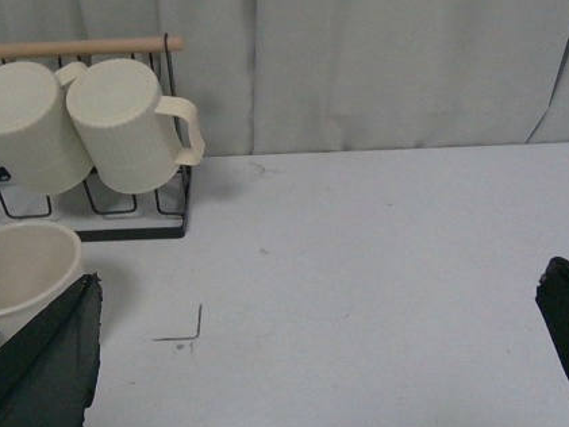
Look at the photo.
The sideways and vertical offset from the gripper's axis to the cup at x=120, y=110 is 0.11 m to the left and 0.11 m down.
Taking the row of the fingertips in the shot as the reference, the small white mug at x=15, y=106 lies above it.
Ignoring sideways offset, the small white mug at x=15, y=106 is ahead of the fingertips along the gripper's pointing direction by 0.31 m.
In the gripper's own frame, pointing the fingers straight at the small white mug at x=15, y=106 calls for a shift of 0.20 m to the left and 0.11 m down.
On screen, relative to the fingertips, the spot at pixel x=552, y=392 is lower.
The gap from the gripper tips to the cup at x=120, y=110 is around 0.34 m.
